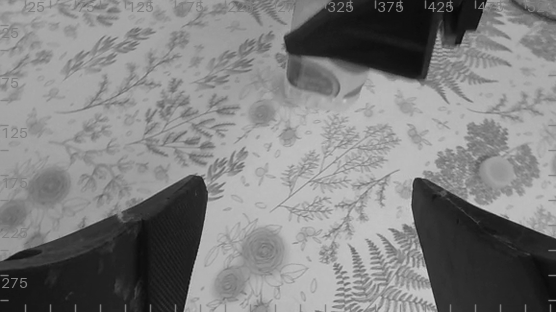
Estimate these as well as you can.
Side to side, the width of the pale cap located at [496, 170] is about 3.5 centimetres.
